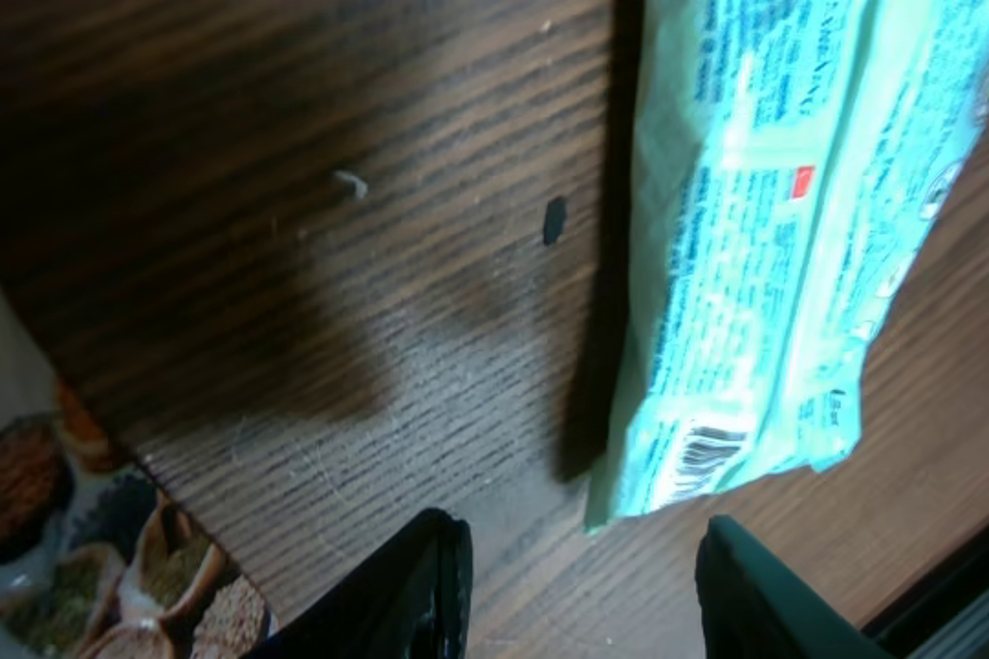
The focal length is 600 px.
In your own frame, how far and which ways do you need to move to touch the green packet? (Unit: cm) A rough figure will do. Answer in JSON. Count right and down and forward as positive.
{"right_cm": 4, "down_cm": -6, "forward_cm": 2}
